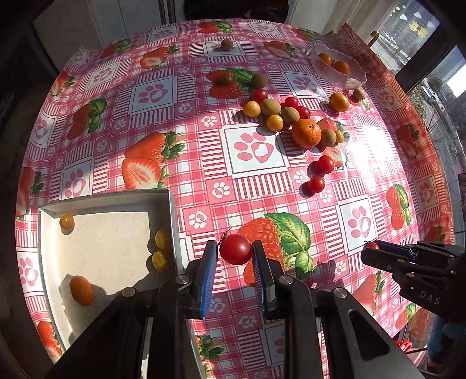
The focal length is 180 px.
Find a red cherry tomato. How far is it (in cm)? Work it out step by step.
Location: (236, 249)
Edges: (224, 238), (248, 262)
Size in pixels = sqrt((248 - 224)^2 + (262 - 238)^2) = 34 px
True size: about 2.2 cm
Distance = focal length * true size / size in pixels = 180 * 2.2 / 34 = 11.6 cm
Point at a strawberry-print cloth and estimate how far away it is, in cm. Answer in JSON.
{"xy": [253, 149], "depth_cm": 21.3}
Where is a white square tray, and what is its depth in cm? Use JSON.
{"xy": [172, 204], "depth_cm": 16.1}
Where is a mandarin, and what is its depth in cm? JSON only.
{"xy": [306, 133], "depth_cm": 19.3}
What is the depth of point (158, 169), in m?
0.196
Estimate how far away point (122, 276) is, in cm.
16.0
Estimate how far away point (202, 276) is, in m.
0.083
